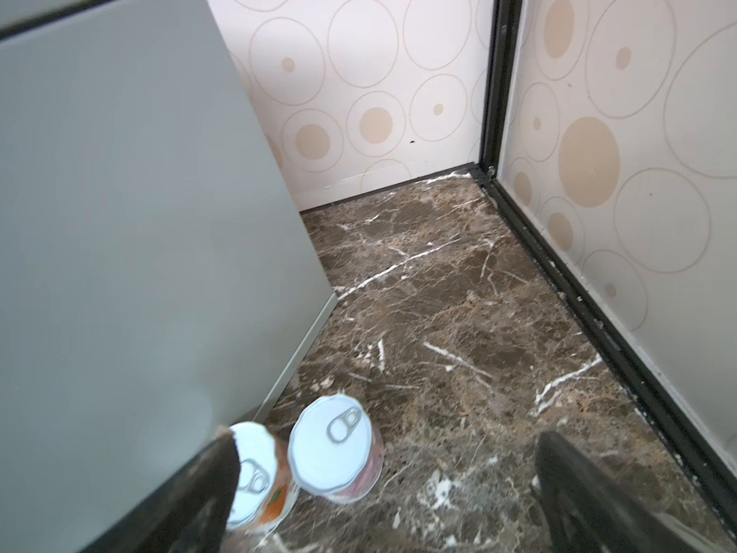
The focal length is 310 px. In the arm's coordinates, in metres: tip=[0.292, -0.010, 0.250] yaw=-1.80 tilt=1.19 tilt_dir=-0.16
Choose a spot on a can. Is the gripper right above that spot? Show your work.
Can: pixel (336, 446)
Where the gripper would land: (429, 524)
Error right in the picture ~ -0.072 m
Error up in the picture ~ 0.047 m
Picture right, in the arm's axes = (cos(yaw), sin(yaw)) = (cos(-1.80), sin(-1.80)) = (-0.227, -0.974)
Picture up, in the arm's axes = (-sin(yaw), cos(yaw)) = (0.974, -0.227)
Move = error right * picture right + error up * picture up = -0.072 * (-0.227, -0.974) + 0.047 * (0.974, -0.227) = (0.062, 0.059) m
New position = tip + move = (0.292, -0.010) + (0.062, 0.059) = (0.354, 0.049) m
Length of the move = sqrt(0.062**2 + 0.059**2) = 0.086 m
Lined up (within 0.02 m)? 0.086 >= 0.02, so no
